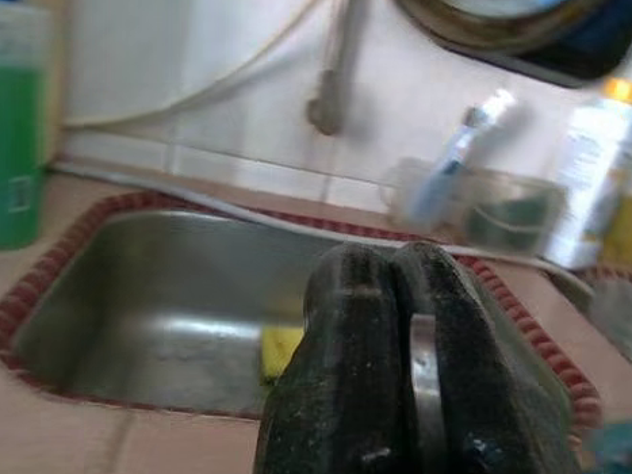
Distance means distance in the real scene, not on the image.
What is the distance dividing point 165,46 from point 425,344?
60.1 cm

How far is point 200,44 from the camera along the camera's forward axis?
1.966ft

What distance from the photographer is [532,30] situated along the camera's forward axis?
1.853 feet

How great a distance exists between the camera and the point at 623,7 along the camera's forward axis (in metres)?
0.573

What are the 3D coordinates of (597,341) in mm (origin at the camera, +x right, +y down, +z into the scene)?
(254, 95, 478)

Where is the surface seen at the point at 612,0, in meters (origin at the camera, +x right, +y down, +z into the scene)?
(0.320, -0.255, 0.564)

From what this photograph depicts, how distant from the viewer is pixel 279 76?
2.029 feet

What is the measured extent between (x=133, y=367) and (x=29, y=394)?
280mm

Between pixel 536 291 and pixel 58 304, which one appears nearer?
pixel 58 304

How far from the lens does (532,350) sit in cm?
46.2

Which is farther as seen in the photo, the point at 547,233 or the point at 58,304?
the point at 547,233

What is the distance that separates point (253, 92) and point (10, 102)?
294mm

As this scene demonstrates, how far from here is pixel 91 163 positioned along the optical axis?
2.021ft

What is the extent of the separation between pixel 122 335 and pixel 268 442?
543mm

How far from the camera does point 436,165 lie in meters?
0.615

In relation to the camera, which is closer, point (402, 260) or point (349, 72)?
point (402, 260)

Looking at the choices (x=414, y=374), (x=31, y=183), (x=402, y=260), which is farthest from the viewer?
(x=31, y=183)

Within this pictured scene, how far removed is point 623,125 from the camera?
577mm

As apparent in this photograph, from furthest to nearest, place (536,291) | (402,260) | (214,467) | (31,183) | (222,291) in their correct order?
(222,291)
(536,291)
(31,183)
(214,467)
(402,260)

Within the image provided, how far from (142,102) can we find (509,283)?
44.6 cm

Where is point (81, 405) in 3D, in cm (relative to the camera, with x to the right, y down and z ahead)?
(-11.9, 8.6, 28.4)

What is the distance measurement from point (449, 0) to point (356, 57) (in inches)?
4.79

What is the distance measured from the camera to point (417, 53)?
62.1 cm
